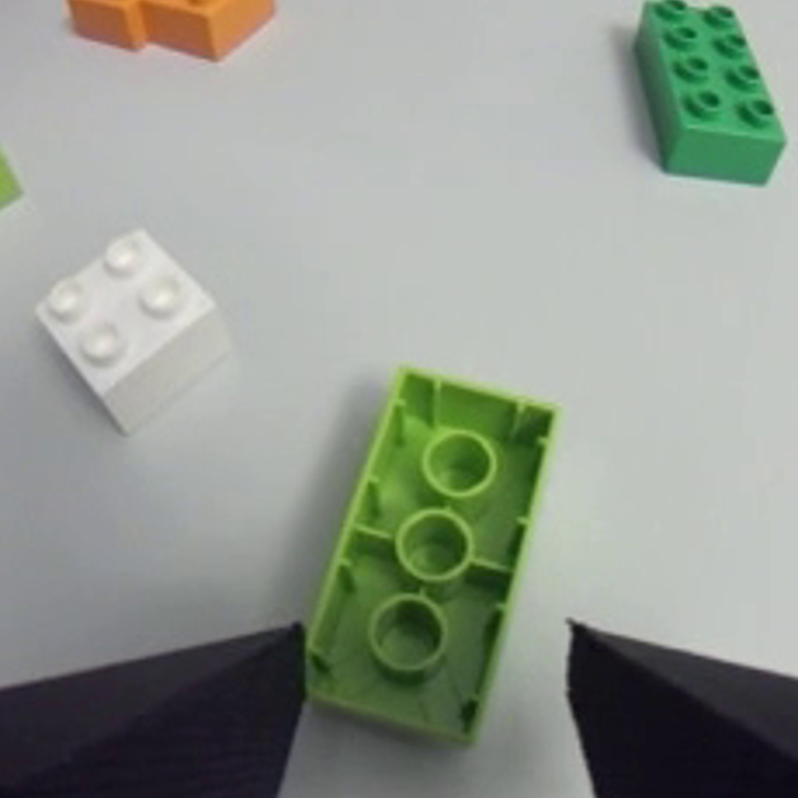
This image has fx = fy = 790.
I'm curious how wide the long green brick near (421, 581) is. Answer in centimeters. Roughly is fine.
3
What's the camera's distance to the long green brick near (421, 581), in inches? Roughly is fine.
5
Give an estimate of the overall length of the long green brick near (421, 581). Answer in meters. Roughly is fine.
0.06
